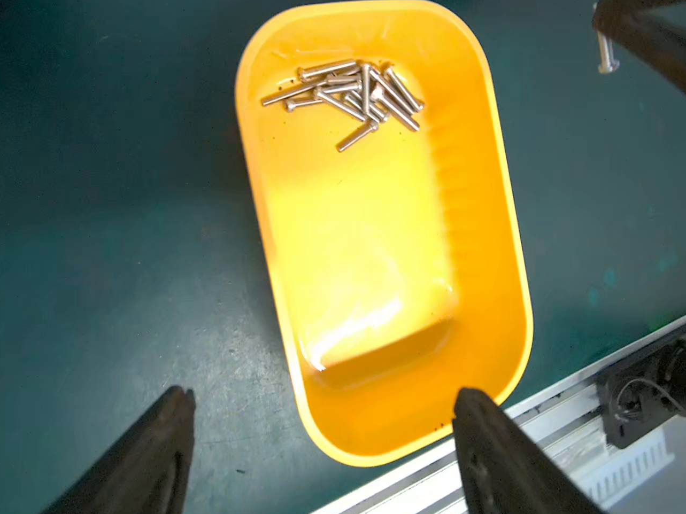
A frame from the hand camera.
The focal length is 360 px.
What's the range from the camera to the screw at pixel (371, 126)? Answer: 263 millimeters
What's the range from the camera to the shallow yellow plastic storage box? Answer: 272 millimeters
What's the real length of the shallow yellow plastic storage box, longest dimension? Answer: 242 millimeters
